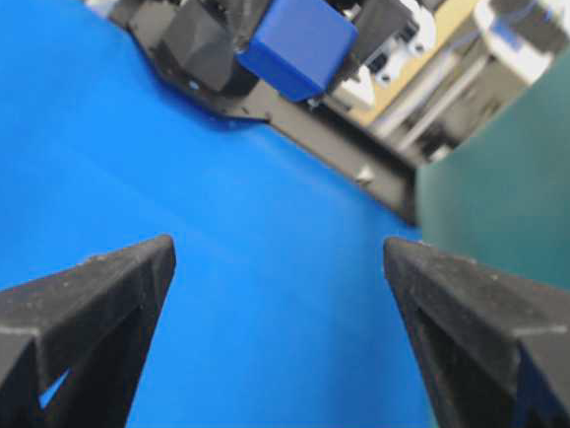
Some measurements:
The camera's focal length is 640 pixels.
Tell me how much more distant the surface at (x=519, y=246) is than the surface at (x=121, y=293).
0.597 m
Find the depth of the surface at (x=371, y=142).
0.947 m
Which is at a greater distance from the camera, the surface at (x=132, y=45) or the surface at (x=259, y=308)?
the surface at (x=132, y=45)
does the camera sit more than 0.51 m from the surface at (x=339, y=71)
no
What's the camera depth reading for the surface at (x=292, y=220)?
0.708 m
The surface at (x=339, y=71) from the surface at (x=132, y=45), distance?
0.464 m
